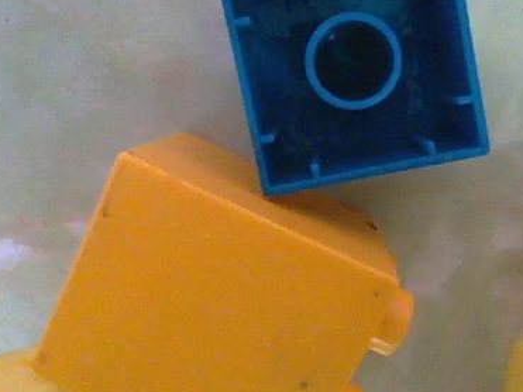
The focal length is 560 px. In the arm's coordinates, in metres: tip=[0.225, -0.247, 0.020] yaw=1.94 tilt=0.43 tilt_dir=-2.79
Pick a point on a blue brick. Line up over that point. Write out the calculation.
Blue brick: at (351, 57)
Going straight down, the gripper lands at: (312, 328)
Offset right in the picture ≈ 0.006 m
Offset up in the picture ≈ 0.046 m
Picture right, in the arm's axes = (cos(yaw), sin(yaw)) = (cos(1.94), sin(1.94)) = (-0.361, 0.933)
Picture up, in the arm's axes = (-sin(yaw), cos(yaw)) = (-0.933, -0.361)
Move = offset right × picture right + offset up × picture up = 0.006 × (-0.361, 0.933) + 0.046 × (-0.933, -0.361) = (-0.045, -0.011) m
Target = tip + move = (0.225, -0.247) + (-0.045, -0.011) = (0.180, -0.258) m
Length of the move = √((-0.045)² + (-0.011)²) = 0.046 m
Already lined up (within 0.02 m)? 0.046 ≥ 0.02, so no
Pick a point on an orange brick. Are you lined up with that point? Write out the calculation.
Orange brick: at (214, 304)
Going straight down, the gripper lands at: (312, 328)
Offset right in the picture ≈ -0.012 m
Offset up in the picture ≈ 0.014 m
Picture right, in the arm's axes = (cos(yaw), sin(yaw)) = (cos(1.94), sin(1.94)) = (-0.361, 0.933)
Picture up, in the arm's axes = (-sin(yaw), cos(yaw)) = (-0.933, -0.361)
Move = offset right × picture right + offset up × picture up = -0.012 × (-0.361, 0.933) + 0.014 × (-0.933, -0.361) = (-0.009, -0.016) m
Target = tip + move = (0.225, -0.247) + (-0.009, -0.016) = (0.216, -0.263) m
Length of the move = √((-0.009)² + (-0.016)²) = 0.018 m
Lined up (within 0.02 m)? 0.018 < 0.02, so yes
